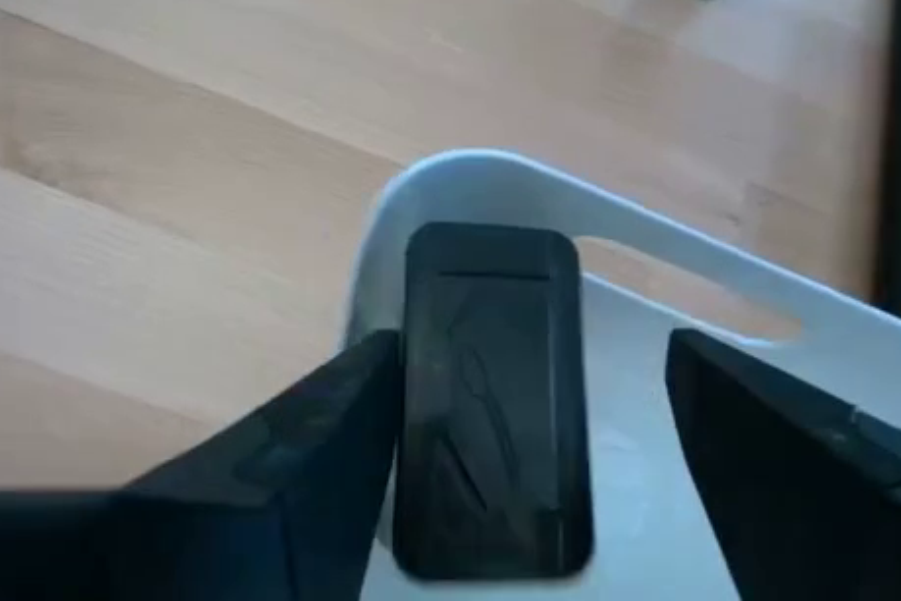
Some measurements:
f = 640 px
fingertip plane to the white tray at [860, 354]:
23 millimetres
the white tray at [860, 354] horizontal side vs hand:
right
